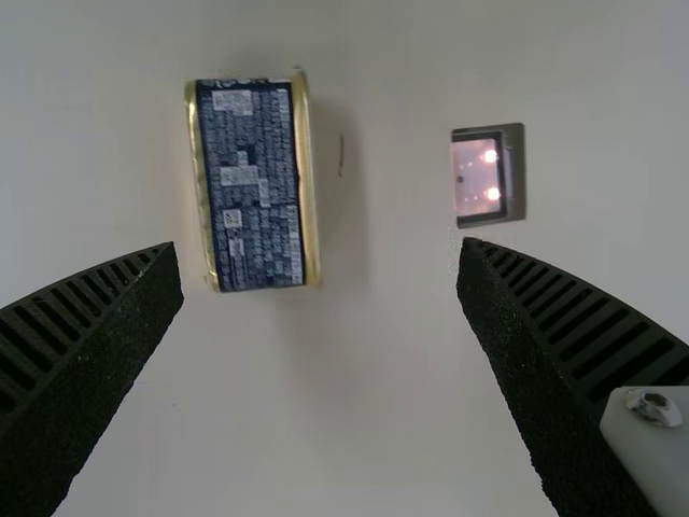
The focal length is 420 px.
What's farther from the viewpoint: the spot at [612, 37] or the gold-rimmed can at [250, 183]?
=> the spot at [612, 37]
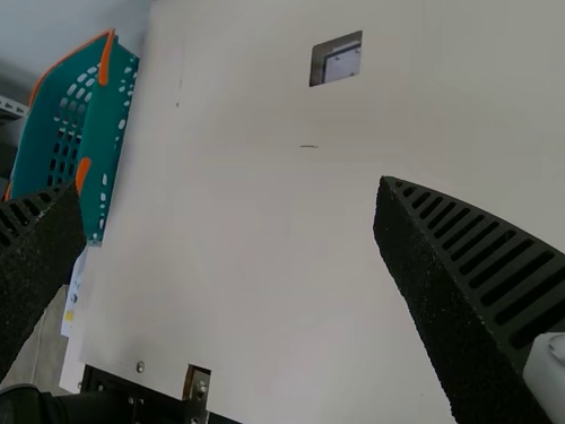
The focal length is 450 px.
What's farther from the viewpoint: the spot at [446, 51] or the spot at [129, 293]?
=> the spot at [129, 293]
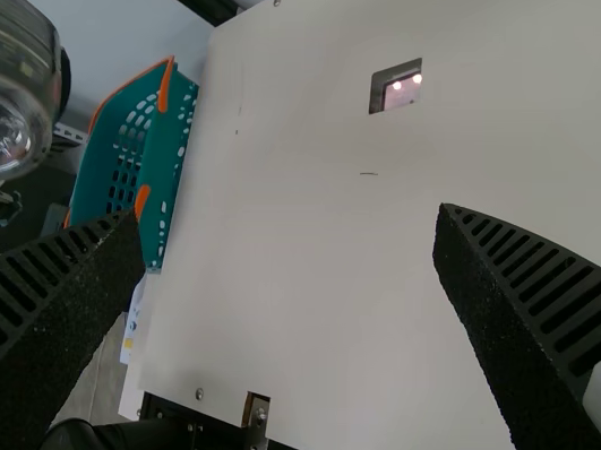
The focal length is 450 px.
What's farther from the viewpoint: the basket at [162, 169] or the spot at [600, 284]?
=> the basket at [162, 169]
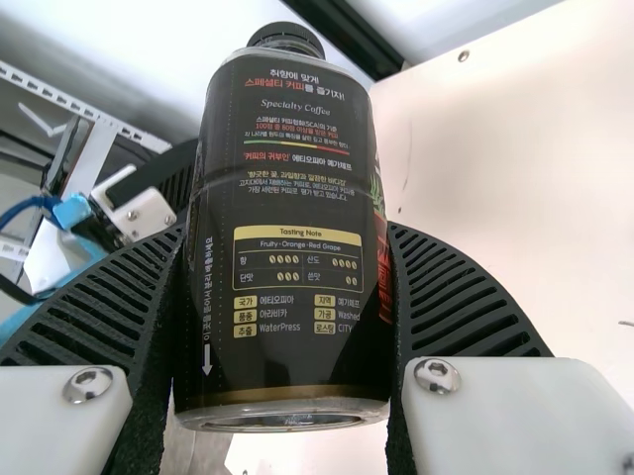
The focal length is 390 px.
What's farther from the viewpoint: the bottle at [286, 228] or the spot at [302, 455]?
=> the spot at [302, 455]
